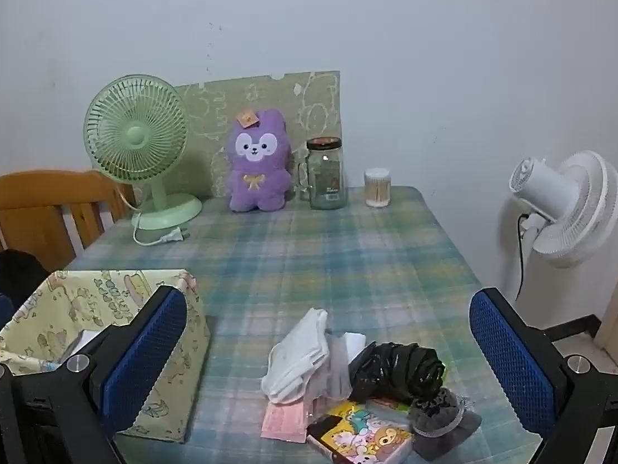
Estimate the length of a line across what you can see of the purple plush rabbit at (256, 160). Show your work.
True span ≈ 12.4 cm
Opposite edges: (229, 162), (286, 158)
Span in the image = sqrt((286 - 229)^2 + (162 - 158)^2) = 57 px
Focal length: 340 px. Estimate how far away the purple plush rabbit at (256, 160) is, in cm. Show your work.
Distance from the camera = focal length * true span / span in the image = 340 * 12.4 / 57 = 74.0 cm
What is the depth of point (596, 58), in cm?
70.7
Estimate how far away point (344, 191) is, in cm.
73.7
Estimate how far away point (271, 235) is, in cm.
61.6
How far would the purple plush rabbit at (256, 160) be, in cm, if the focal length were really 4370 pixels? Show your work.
Distance from the camera = focal length * true span / span in the image = 4370 * 12.4 / 57 = 950.7 cm
